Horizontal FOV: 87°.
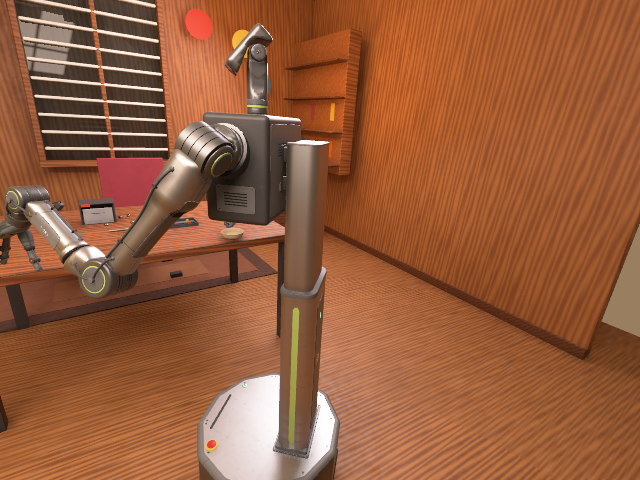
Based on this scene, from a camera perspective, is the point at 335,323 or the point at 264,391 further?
the point at 335,323

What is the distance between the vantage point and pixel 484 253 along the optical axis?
110.99 inches

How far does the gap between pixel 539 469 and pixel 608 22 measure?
8.152ft

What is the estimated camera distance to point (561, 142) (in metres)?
2.256

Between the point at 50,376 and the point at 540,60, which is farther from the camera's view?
the point at 540,60

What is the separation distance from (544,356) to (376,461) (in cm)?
155.7

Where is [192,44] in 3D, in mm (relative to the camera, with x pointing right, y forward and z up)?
(-1389, 3644, 2129)

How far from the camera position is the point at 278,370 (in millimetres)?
2056

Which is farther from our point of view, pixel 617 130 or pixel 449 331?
pixel 449 331

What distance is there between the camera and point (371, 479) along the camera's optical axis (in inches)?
57.33

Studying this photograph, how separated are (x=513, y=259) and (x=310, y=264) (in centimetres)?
222.1

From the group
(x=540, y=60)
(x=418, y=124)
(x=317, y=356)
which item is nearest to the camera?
(x=317, y=356)

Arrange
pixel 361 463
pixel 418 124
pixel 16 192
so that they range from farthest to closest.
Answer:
pixel 418 124, pixel 361 463, pixel 16 192

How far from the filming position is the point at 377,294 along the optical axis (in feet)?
10.050

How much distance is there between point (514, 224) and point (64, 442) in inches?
120.34

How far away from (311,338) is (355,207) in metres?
3.134

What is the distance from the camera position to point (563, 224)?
2313mm

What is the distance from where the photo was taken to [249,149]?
0.868m

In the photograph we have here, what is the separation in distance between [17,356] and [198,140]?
2229mm

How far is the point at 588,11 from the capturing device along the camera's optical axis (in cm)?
204.7

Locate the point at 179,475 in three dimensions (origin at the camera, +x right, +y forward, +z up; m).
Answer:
(-0.598, 1.423, -1.002)

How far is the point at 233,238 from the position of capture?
1.902 meters

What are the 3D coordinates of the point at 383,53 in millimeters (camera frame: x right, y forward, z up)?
(649, 3422, 1907)
